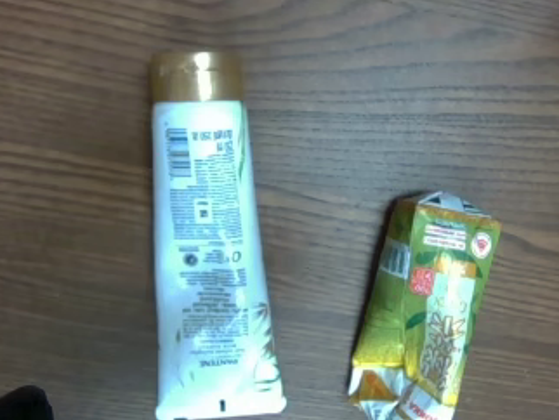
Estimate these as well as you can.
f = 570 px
Physically, the white tube is about twenty-one centimetres in length.
As the crow flies, the white tube at (x=219, y=368) to the barcode at (x=396, y=252) is twelve centimetres.
From the viewpoint of this photo, the white tube is thirty-two centimetres away.
Measured across, the white tube comes to six centimetres.
